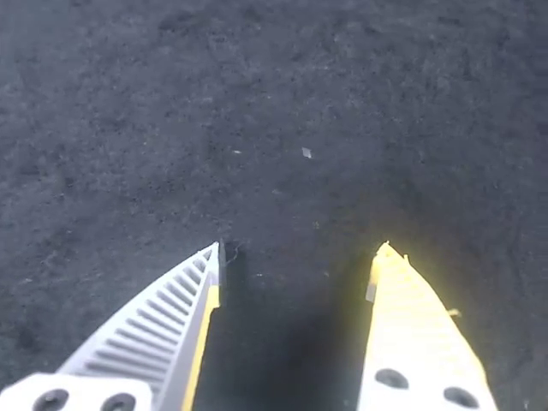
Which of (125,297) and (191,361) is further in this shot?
(125,297)

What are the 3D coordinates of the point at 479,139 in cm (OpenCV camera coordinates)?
(7.4, -2.3, 13.8)

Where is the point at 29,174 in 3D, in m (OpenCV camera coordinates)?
(-0.075, -0.009, 0.119)

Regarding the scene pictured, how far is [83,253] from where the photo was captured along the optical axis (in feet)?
0.41

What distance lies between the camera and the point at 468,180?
140 mm

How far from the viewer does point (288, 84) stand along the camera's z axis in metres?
0.13

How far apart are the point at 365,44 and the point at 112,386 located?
0.12m

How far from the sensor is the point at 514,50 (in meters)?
0.14

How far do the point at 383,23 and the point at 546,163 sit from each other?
0.264ft

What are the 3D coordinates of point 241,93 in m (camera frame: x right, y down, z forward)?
(-0.010, -0.036, 0.124)

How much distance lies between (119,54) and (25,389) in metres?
0.09

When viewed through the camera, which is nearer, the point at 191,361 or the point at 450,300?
the point at 191,361

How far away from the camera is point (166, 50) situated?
120 millimetres

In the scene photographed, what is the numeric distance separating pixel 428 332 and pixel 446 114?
82mm

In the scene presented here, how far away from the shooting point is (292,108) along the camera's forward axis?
0.13 m

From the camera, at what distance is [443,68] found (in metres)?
0.13

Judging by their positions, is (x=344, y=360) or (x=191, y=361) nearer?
(x=191, y=361)

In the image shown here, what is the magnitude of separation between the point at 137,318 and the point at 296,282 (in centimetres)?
5.9

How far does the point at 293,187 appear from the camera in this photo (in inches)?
5.15

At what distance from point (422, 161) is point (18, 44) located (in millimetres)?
133

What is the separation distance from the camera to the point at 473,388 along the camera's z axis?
72 mm
